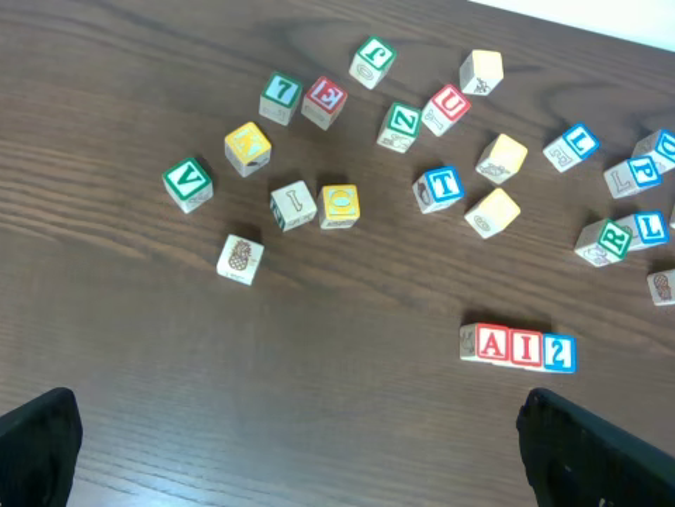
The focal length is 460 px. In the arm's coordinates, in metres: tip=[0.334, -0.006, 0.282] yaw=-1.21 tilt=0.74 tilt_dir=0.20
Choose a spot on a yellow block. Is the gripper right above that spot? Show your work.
Yellow block: at (246, 141)
Where the gripper would land: (241, 389)
Offset right in the picture: about -0.005 m
Offset up in the picture: about 0.205 m
Picture right, in the arm's axes = (cos(yaw), sin(yaw)) = (cos(-1.21), sin(-1.21)) = (0.353, -0.936)
Picture up, in the arm's axes = (-sin(yaw), cos(yaw)) = (0.936, 0.353)
Move = offset right * picture right + offset up * picture up = -0.005 * (0.353, -0.936) + 0.205 * (0.936, 0.353) = (0.190, 0.077) m
New position = tip + move = (0.334, -0.006) + (0.190, 0.077) = (0.524, 0.071) m
Distance to move = sqrt(0.190^2 + 0.077^2) = 0.205 m
Lined up (within 0.02 m)? 0.205 >= 0.02, so no
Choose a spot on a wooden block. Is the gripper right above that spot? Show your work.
Wooden block: at (374, 55)
Where the gripper would land: (241, 389)
Offset right in the picture: about 0.111 m
Offset up in the picture: about 0.305 m
Picture right, in the arm's axes = (cos(yaw), sin(yaw)) = (cos(-1.21), sin(-1.21)) = (0.353, -0.936)
Picture up, in the arm's axes = (-sin(yaw), cos(yaw)) = (0.936, 0.353)
Move = offset right * picture right + offset up * picture up = 0.111 * (0.353, -0.936) + 0.305 * (0.936, 0.353) = (0.325, 0.004) m
New position = tip + move = (0.334, -0.006) + (0.325, 0.004) = (0.659, -0.002) m
Distance to move = sqrt(0.325^2 + 0.004^2) = 0.325 m
Lined up (within 0.02 m)? 0.325 >= 0.02, so no
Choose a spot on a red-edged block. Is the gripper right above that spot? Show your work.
Red-edged block: at (525, 338)
Where the gripper would land: (241, 389)
Offset right in the picture: about 0.235 m
Offset up in the picture: about 0.044 m
Picture right, in the arm's axes = (cos(yaw), sin(yaw)) = (cos(-1.21), sin(-1.21)) = (0.353, -0.936)
Picture up, in the arm's axes = (-sin(yaw), cos(yaw)) = (0.936, 0.353)
Move = offset right * picture right + offset up * picture up = 0.235 * (0.353, -0.936) + 0.044 * (0.936, 0.353) = (0.124, -0.204) m
New position = tip + move = (0.334, -0.006) + (0.124, -0.204) = (0.458, -0.210) m
Distance to move = sqrt(0.124^2 + (-0.204)^2) = 0.239 m
Lined up (within 0.02 m)? 0.239 >= 0.02, so no
